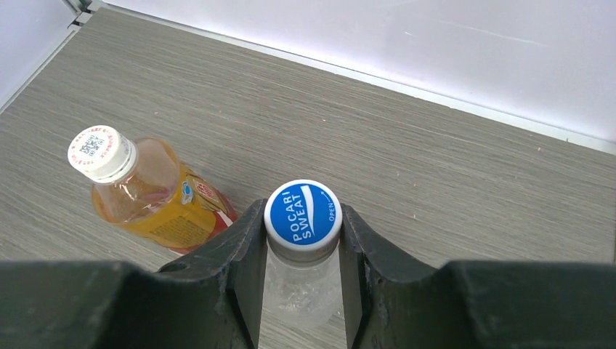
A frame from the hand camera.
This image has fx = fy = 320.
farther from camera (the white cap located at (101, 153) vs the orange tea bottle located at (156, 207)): orange tea bottle
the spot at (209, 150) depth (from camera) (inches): 15
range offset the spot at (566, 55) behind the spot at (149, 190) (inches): 4
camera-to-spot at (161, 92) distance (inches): 17
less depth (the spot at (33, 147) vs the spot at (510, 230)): spot at (510, 230)
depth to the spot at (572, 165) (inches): 13
